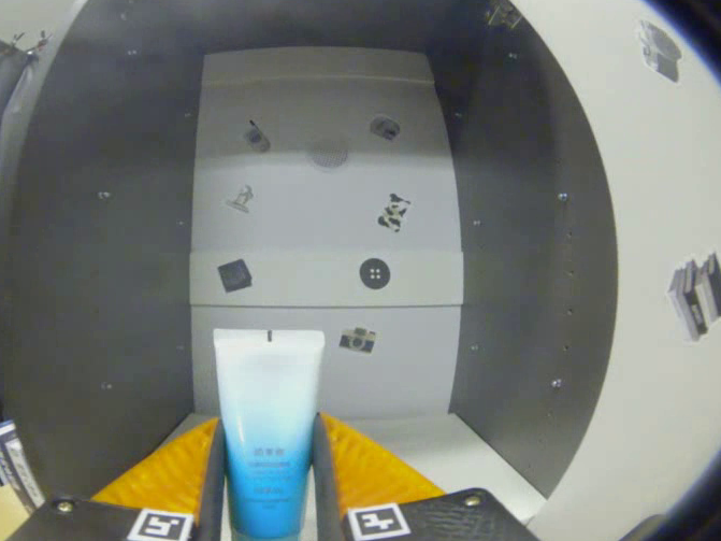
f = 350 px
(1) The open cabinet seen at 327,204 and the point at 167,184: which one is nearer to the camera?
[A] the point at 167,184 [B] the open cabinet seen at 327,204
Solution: A
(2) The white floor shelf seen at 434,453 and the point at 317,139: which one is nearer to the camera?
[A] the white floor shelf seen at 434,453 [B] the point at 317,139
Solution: A
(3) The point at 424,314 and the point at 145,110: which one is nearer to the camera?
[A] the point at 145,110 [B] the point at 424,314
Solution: A
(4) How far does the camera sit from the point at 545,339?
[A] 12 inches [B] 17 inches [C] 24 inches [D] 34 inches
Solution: A
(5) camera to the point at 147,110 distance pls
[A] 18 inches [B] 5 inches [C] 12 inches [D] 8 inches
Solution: C
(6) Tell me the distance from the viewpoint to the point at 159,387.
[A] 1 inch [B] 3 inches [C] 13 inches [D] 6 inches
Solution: C
